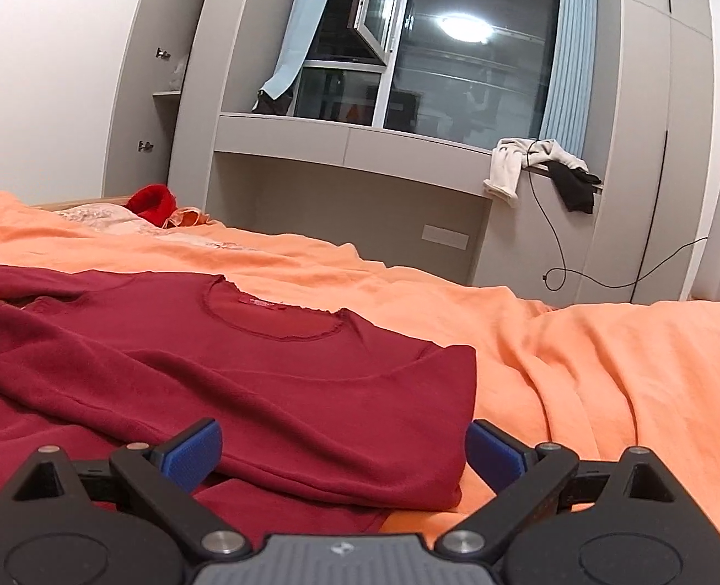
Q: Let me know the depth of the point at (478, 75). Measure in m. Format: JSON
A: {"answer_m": 2.29}
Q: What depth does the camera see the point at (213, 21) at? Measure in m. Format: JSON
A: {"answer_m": 1.74}
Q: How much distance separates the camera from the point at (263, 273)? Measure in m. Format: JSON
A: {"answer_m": 0.60}
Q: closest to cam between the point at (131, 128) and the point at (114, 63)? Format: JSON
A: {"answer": "point at (114, 63)"}
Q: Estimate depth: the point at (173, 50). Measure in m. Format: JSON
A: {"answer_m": 1.94}
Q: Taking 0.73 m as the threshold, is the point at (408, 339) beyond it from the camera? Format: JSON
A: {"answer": false}
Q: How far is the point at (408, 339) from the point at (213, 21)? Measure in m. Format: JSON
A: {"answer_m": 2.17}
